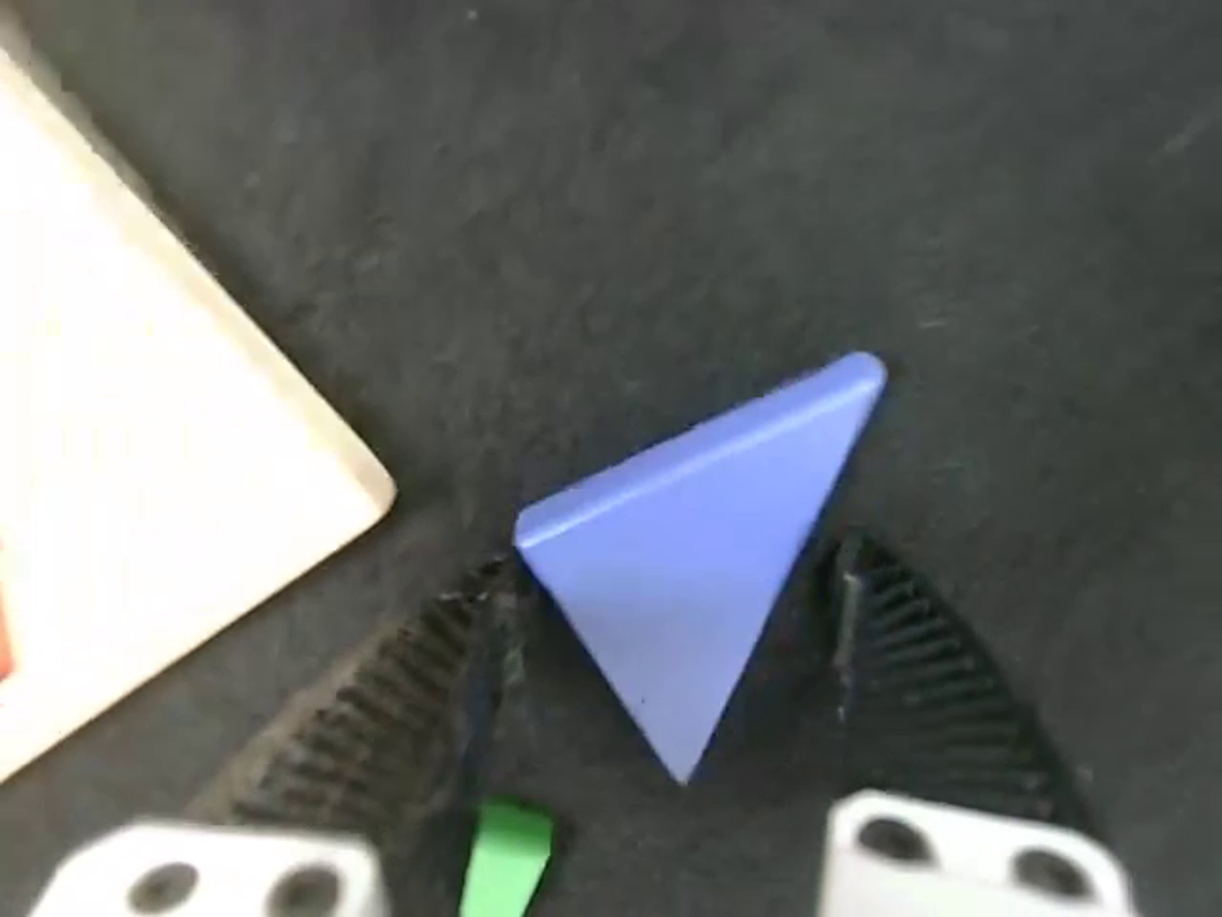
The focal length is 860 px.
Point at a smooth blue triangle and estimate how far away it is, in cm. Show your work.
Position in the image: (663, 554)
Edges: (592, 478), (787, 574)
Span in the image = sqrt((787 - 592)^2 + (574 - 478)^2) = 217 px
Physical span: about 2.9 cm
Depth = focal length * physical span / span in the image = 860 * 2.9 / 217 = 11.5 cm
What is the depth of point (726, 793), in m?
0.136
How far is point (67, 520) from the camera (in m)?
0.109
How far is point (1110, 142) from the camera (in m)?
0.094
